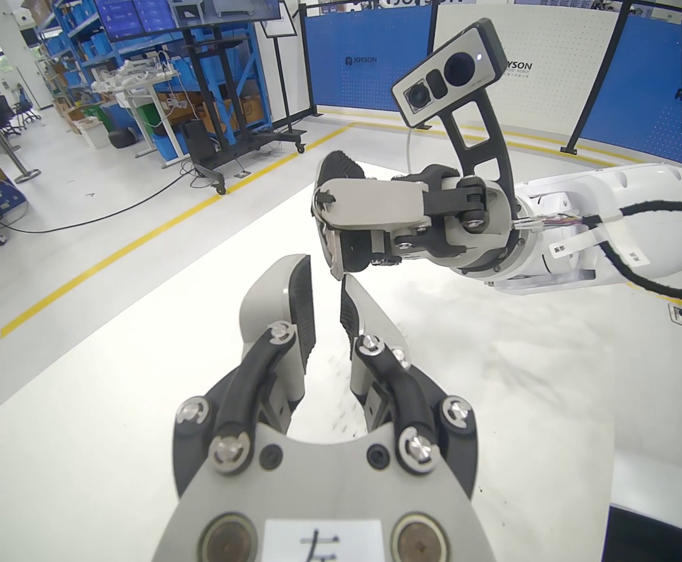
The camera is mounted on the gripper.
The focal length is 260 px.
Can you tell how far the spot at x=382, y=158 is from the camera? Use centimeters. That's 237.2 centimeters.
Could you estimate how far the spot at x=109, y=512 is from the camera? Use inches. The depth is 8.4 inches.
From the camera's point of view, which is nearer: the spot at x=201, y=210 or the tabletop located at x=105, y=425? The tabletop located at x=105, y=425 sits closer.
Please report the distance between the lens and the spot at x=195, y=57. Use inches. 67.8 inches, roughly.
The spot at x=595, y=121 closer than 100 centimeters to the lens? no
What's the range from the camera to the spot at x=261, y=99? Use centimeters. It's 273.4 centimeters away.
